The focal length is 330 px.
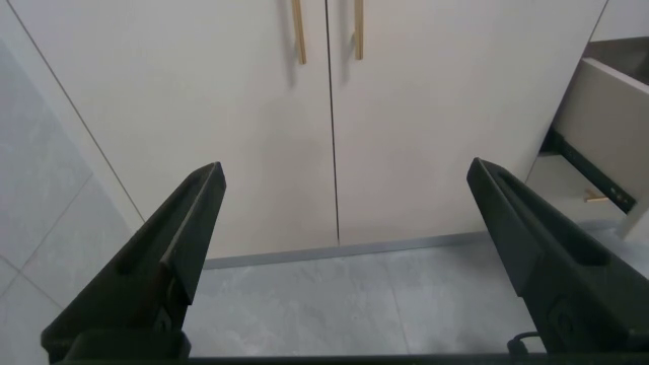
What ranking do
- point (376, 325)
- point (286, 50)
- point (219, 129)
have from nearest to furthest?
1. point (286, 50)
2. point (219, 129)
3. point (376, 325)

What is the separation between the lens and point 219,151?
0.589m

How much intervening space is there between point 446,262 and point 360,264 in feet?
0.759

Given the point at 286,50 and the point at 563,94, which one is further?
the point at 563,94

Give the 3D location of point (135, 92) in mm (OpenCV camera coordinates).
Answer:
(-287, -142, 502)

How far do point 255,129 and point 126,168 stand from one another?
0.830 feet

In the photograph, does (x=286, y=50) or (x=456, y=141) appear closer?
(x=286, y=50)

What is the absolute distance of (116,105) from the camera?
51.5 cm

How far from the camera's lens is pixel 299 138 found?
58.4 centimetres

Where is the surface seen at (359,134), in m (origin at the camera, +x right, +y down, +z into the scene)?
(0.066, -0.091, 0.588)

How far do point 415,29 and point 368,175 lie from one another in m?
0.280

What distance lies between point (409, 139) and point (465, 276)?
0.457 metres

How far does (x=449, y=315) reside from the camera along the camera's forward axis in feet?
2.560

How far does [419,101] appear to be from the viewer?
0.552m

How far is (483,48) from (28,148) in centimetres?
68.4

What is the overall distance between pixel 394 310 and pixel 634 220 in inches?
19.68

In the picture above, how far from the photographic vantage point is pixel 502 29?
0.479m

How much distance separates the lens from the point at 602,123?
0.509 m

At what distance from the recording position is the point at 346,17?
45.4 centimetres

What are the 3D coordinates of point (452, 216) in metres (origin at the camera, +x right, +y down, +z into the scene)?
(0.302, 0.072, 0.759)

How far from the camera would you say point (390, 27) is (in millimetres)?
467

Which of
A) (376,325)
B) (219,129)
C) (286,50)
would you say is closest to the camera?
(286,50)

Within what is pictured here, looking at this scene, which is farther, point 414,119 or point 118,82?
point 414,119
